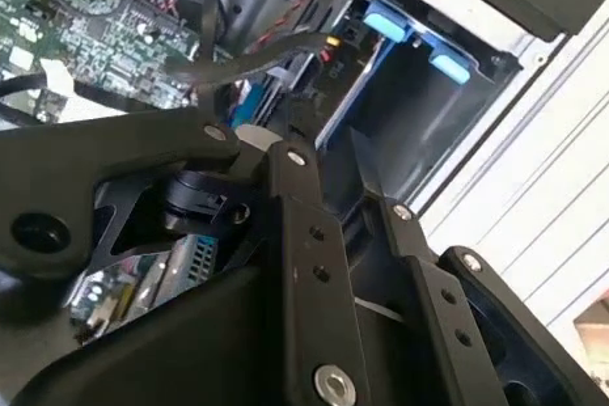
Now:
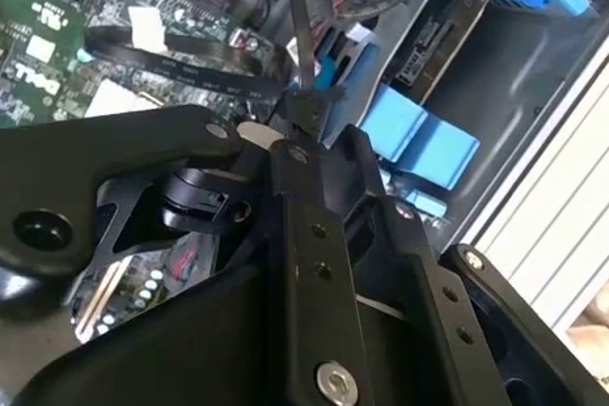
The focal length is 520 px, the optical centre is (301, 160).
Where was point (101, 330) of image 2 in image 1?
[91, 297]
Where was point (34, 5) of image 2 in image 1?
[12, 20]
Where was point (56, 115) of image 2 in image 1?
[40, 117]
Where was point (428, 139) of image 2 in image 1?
hidden
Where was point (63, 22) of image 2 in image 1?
[38, 35]
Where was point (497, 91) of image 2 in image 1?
[413, 135]
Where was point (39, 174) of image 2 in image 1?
on the gripper
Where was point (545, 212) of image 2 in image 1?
[531, 224]
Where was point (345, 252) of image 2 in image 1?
on the gripper
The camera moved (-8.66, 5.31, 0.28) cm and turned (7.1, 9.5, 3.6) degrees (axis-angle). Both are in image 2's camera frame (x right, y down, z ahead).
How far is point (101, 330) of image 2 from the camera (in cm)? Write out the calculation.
Match in image 1: (91, 297)
Lens distortion: small
Corrected for the turn = (91, 297) rotated by (-7.1, -9.5, -3.6) degrees = (-18, 402)
Parallax in x = -18 − 101 = -119 px
Pixels from centre = -18 − 301 = -319 px
Depth = (focal length × move right − pixels from centre × move ahead) / parallax = (520 × (-8.66) − (-319) × 0.28) / (-119) = (-4503.2 − (-89.32)) / (-119) = -4413.88 / (-119) = 37.1 cm
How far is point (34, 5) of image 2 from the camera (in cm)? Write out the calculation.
Match in image 1: (12, 20)
Lens distortion: small
Corrected for the turn = (12, 20) rotated by (-7.1, -9.5, -3.6) degrees = (-111, 98)
Parallax in x = -111 − 34 = -145 px
Pixels from centre = -111 − 301 = -412 px
Depth = (focal length × move right − pixels from centre × move ahead) / parallax = (520 × (-8.66) − (-412) × 0.28) / (-145) = (-4503.2 − (-115.36)) / (-145) = -4387.84 / (-145) = 30.3 cm
